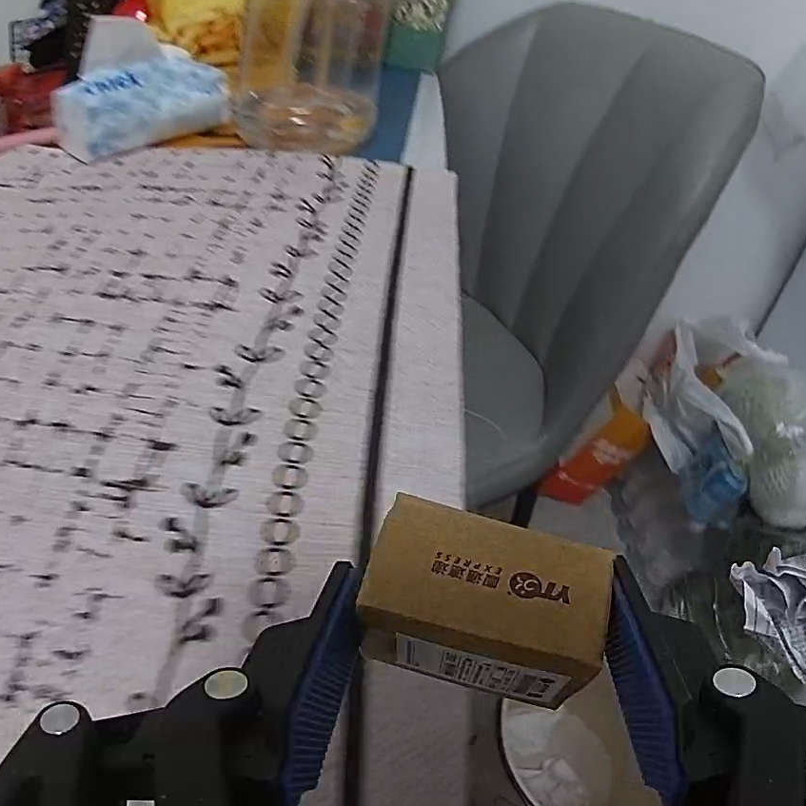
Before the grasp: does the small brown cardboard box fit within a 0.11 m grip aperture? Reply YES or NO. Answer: YES
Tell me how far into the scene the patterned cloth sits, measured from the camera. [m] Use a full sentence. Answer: The patterned cloth appears at a camera distance of 0.208 m.
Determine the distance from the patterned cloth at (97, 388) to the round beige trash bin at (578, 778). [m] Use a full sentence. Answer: The estimated distance from the round beige trash bin to the patterned cloth is 0.662 m.
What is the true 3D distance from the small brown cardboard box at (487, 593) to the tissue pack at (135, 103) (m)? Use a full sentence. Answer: The 3D distance between the small brown cardboard box and the tissue pack comes to 0.457 m.
